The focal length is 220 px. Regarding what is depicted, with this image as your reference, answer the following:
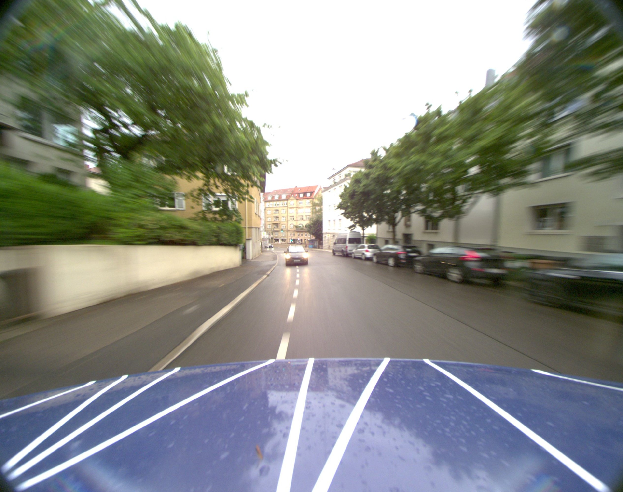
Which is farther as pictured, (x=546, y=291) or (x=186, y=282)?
(x=186, y=282)

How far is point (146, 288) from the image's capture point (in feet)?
22.0

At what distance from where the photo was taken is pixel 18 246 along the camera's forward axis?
507cm

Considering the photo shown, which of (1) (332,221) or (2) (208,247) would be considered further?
(1) (332,221)

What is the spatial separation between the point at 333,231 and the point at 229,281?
42.2 meters

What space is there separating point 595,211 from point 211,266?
17.2 meters

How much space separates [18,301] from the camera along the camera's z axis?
155 inches

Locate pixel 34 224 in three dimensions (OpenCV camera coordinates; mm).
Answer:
(-6265, -488, 5072)

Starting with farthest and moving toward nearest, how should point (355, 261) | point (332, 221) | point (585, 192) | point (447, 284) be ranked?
point (332, 221)
point (355, 261)
point (585, 192)
point (447, 284)

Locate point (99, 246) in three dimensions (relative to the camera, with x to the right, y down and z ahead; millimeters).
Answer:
(-5916, 14, 6262)

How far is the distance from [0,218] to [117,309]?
109 inches

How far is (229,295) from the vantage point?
713 centimetres

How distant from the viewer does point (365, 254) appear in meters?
19.3

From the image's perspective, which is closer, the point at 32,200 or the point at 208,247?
the point at 32,200

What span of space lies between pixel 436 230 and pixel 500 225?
600 cm

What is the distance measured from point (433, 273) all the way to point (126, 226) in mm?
11008

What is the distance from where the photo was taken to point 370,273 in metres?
11.4

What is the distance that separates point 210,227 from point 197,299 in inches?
177

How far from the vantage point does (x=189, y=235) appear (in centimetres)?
845

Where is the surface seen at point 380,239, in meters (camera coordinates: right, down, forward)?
(9.38, -0.87, 30.22)

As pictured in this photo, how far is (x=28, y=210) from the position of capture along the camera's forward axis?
491cm

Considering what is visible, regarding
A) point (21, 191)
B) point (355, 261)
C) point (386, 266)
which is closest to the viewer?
point (21, 191)

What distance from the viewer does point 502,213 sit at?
14.2 meters
